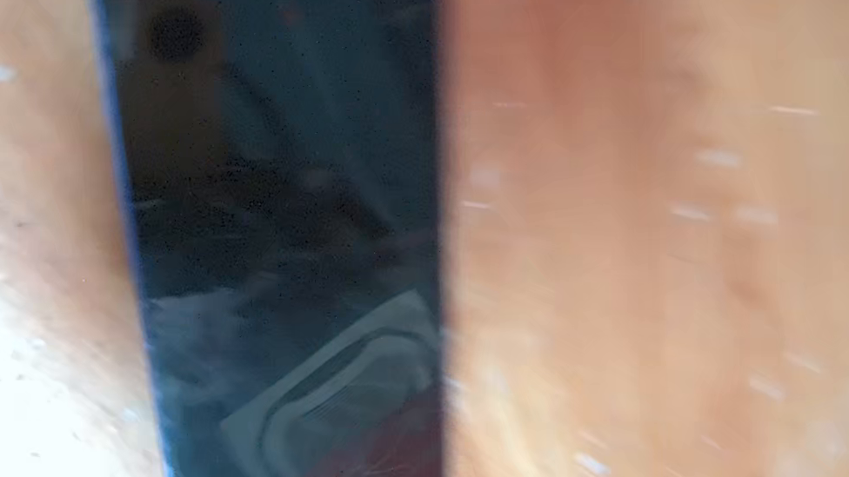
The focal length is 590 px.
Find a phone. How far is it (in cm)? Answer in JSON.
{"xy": [270, 15], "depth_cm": 12.7}
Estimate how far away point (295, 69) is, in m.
0.131
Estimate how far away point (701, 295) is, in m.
0.192
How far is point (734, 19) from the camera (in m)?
0.173
